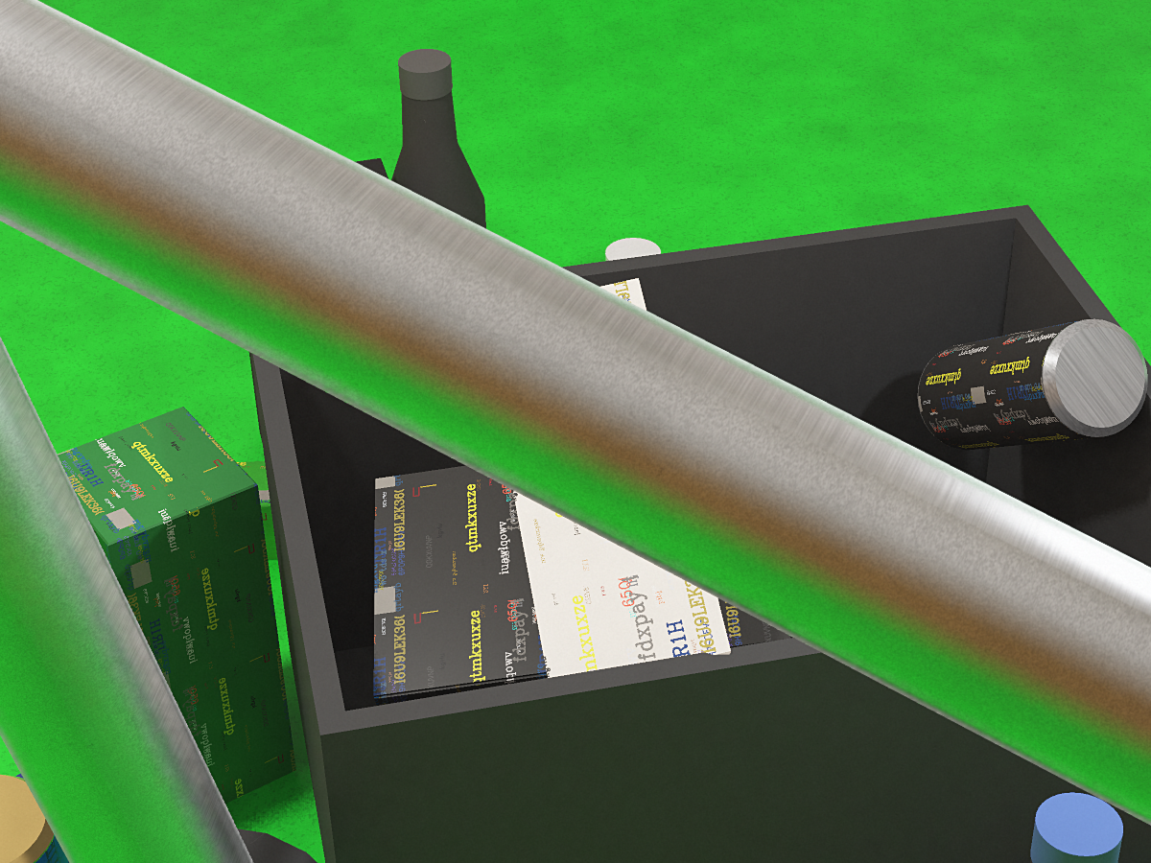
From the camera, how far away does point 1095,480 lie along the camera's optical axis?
1.06m

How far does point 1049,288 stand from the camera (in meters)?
1.08

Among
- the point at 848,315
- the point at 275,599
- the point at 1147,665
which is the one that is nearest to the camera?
the point at 1147,665

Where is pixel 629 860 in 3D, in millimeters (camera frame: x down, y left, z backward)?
(176, -22, -900)

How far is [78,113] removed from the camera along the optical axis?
542mm

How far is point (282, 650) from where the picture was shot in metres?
1.19

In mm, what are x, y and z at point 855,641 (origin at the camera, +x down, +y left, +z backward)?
(50, -67, -524)

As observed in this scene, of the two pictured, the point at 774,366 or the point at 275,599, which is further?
the point at 275,599

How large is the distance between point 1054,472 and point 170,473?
440 millimetres

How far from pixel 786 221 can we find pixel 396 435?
1.686ft

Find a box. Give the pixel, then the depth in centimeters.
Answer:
(195,585), 101.5 centimeters

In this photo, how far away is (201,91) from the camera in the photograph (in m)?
0.56

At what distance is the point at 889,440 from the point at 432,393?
4.41 inches

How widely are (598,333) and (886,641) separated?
0.10 metres

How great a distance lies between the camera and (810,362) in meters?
1.14

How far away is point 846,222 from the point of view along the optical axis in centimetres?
153.7

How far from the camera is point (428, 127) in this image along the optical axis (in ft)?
4.11

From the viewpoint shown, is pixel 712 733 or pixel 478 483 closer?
pixel 712 733
